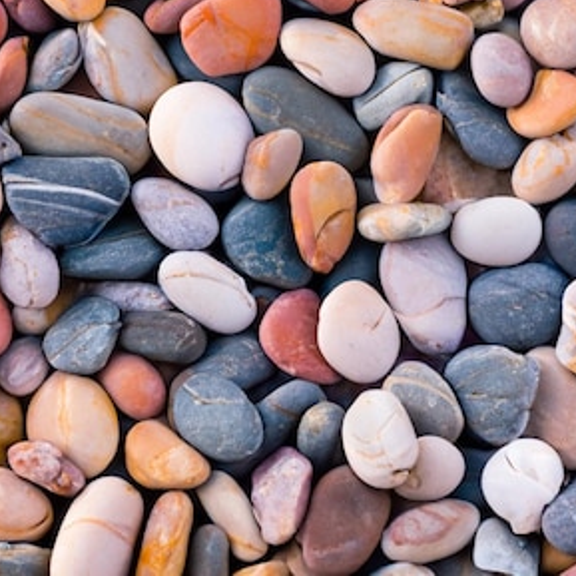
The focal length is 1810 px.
<question>how wide the flat oval stone near x=80, y=128 is? Roughly is fine. Answer in a sentence.</question>
<answer>A grasp on the flat oval stone near x=80, y=128 requires a jaw opening of about 19 millimetres.</answer>
<question>Figure out the length of the flat oval stone near x=80, y=128. Roughly is fine. Answer in a sentence.</question>
<answer>The estimate for the length of the flat oval stone near x=80, y=128 is 45 millimetres.</answer>
<question>Could you estimate how far the flat oval stone near x=80, y=128 is from the camera? Roughly is fine. Answer in a sentence.</question>
<answer>The estimated depth of the flat oval stone near x=80, y=128 from the camera is 587 millimetres.</answer>
